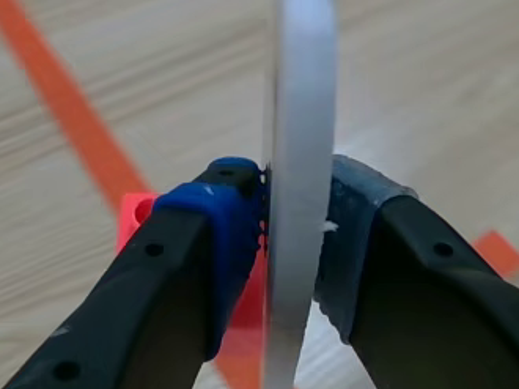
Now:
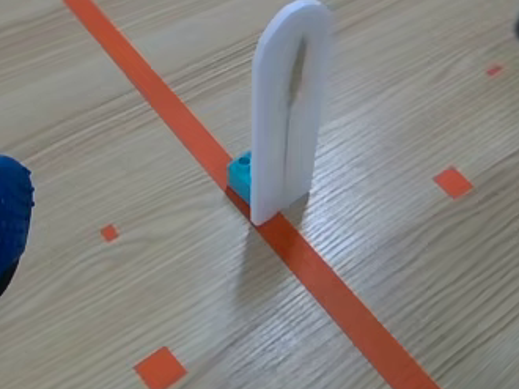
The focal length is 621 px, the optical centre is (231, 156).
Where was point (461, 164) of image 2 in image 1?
[506, 225]
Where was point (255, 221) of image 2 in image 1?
hidden
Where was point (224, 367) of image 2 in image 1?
out of view
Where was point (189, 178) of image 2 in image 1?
[97, 238]
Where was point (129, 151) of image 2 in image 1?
[16, 194]
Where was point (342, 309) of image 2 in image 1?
out of view
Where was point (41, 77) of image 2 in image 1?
out of view
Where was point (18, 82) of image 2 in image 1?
out of view
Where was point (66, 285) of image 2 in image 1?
out of view
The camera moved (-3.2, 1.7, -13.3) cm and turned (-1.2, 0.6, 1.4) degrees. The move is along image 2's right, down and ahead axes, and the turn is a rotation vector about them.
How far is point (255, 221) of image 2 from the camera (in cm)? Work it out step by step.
Match in image 1: hidden, so can't triangulate
Estimated depth ≈ 37.3 cm
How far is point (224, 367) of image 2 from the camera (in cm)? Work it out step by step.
Match in image 1: out of view, so can't triangulate
Estimated depth ≈ 31.9 cm
